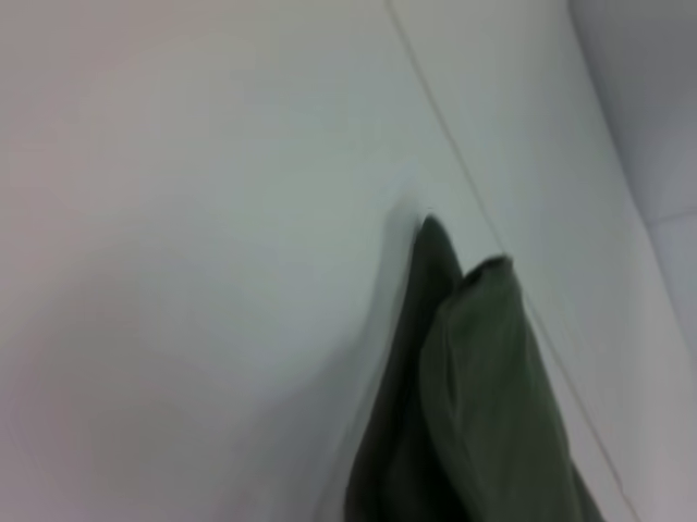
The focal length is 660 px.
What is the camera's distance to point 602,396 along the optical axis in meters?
0.545

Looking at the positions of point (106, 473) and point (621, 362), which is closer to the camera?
point (106, 473)

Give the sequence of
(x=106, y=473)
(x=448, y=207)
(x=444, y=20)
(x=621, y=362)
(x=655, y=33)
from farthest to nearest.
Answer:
(x=655, y=33), (x=621, y=362), (x=444, y=20), (x=448, y=207), (x=106, y=473)

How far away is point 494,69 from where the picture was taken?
487 mm

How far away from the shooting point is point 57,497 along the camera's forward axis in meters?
0.128

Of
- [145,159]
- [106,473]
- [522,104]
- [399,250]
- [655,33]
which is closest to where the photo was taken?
[106,473]

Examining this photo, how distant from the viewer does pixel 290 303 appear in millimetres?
207

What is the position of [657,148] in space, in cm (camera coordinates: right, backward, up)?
(44.1, -93.5, 16.3)

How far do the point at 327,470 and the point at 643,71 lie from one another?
2.752 ft

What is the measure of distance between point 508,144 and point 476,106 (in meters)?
0.058

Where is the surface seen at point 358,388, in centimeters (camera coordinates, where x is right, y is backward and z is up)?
(0.6, -23.1, -4.3)

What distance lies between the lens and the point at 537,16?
0.667 metres

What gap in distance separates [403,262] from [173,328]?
0.465 ft

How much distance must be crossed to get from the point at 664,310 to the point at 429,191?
81.1cm

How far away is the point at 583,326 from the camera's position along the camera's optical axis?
0.544 meters

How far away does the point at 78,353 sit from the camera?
0.139 metres

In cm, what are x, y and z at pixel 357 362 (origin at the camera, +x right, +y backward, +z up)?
(0.6, -23.5, -3.5)

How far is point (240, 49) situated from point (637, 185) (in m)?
0.896

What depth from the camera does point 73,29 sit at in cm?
15.8

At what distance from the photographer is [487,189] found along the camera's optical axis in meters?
0.411

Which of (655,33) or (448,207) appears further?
(655,33)

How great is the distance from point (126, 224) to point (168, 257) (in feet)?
0.046

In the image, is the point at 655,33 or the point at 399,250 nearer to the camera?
the point at 399,250
